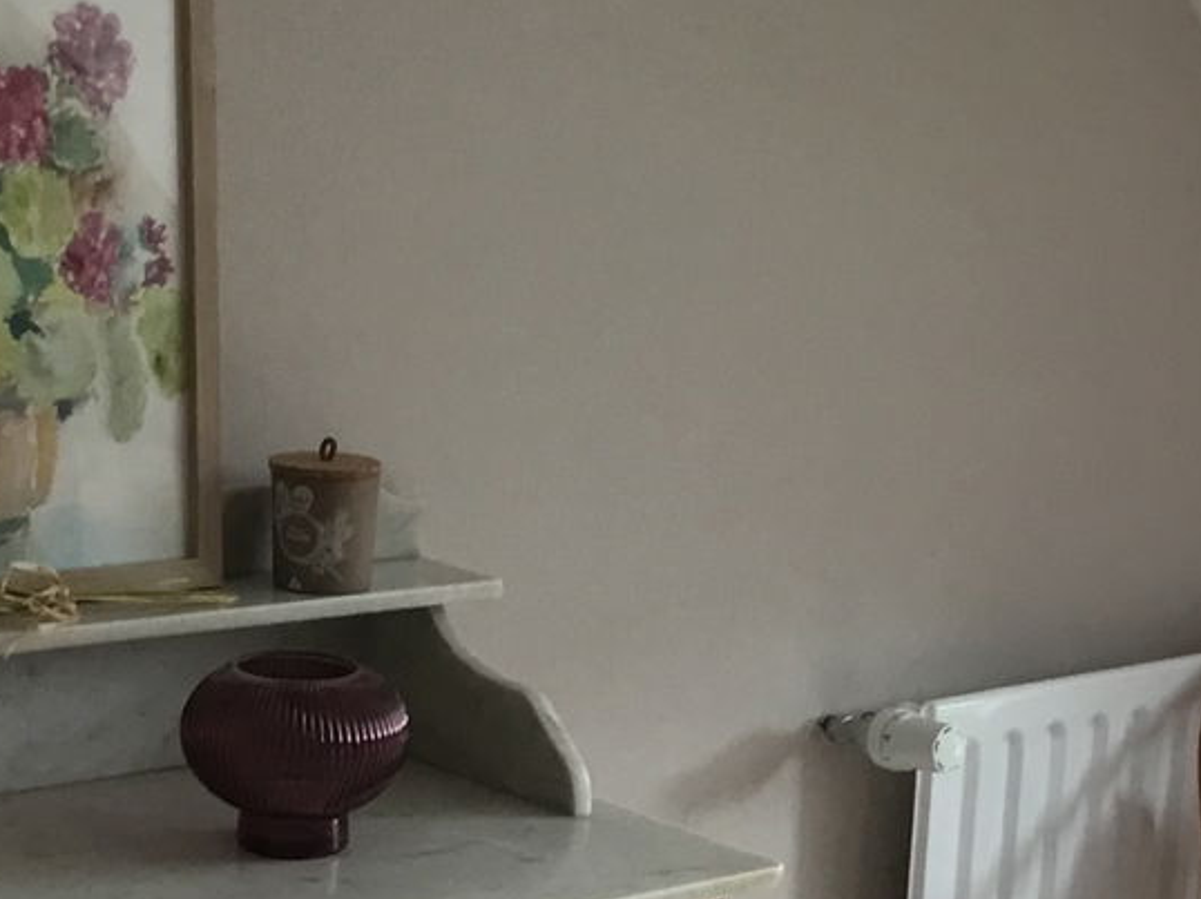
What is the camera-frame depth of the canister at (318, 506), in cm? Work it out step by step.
Opposite edges: (329, 436), (329, 596)
True span across the line of sight ≈ 11.0 cm
Span in the image = 596 - 436 = 160 px
Focal length ≈ 3200 px
Distance from the camera = focal length · true span / span in the image = 3200 · 11.0 / 160 = 220.0 cm
